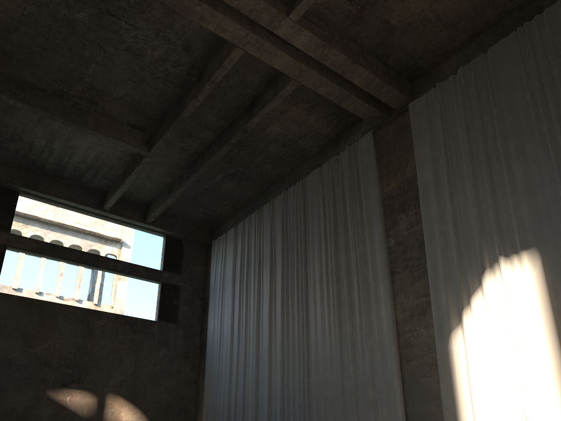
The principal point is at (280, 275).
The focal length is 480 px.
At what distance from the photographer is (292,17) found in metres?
8.83

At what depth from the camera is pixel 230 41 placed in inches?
367

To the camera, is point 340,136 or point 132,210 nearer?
point 340,136

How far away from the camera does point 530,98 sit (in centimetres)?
833

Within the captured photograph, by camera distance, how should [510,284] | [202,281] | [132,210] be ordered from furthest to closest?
1. [202,281]
2. [132,210]
3. [510,284]

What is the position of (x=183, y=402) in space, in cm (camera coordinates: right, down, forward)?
(-312, 408, 1547)

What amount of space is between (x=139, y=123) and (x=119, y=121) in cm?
50

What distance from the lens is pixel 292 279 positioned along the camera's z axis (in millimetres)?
12769

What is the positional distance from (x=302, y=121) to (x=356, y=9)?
3363 mm

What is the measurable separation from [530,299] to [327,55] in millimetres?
6005

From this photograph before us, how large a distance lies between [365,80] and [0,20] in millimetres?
7421

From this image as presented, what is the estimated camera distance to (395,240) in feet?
34.0

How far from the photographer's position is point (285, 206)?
1383 cm

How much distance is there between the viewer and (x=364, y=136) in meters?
11.7

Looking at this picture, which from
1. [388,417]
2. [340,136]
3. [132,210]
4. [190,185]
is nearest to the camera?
[388,417]

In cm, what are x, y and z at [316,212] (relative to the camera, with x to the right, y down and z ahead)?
(95, -164, 1257)

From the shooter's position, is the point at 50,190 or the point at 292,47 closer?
the point at 292,47

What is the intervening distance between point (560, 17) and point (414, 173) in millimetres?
3599

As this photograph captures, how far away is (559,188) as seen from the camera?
7513 mm

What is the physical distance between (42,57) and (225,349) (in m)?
8.90

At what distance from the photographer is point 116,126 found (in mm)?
12241

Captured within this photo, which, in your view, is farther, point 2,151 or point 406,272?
point 2,151

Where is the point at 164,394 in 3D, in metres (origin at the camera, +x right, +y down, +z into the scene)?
(-3.66, 3.75, 15.15)
